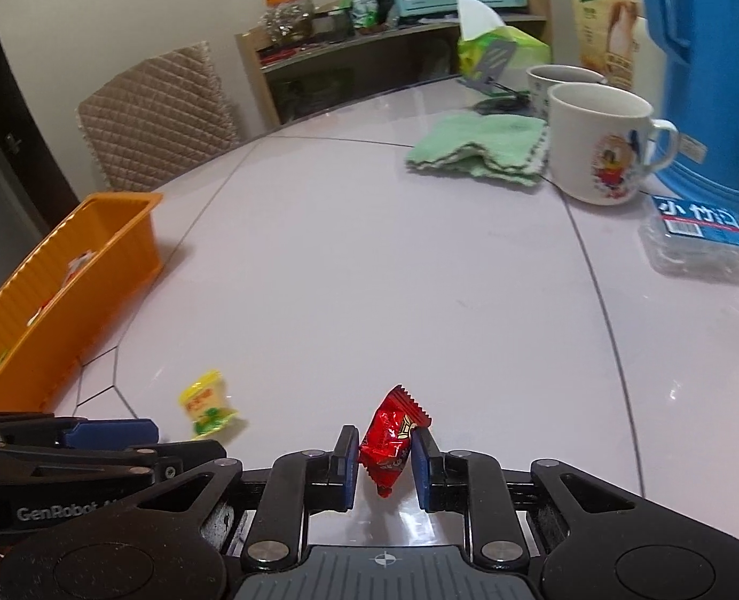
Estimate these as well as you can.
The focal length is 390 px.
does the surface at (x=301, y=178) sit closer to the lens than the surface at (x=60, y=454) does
no

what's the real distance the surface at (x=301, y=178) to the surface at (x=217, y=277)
approx. 154 mm

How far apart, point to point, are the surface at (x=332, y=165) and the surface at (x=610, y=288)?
approx. 307 mm

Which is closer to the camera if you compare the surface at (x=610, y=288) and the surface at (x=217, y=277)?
the surface at (x=610, y=288)

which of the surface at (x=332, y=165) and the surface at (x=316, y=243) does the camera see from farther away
the surface at (x=332, y=165)

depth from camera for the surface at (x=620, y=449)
approx. 152 mm

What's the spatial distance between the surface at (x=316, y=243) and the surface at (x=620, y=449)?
approx. 256 mm

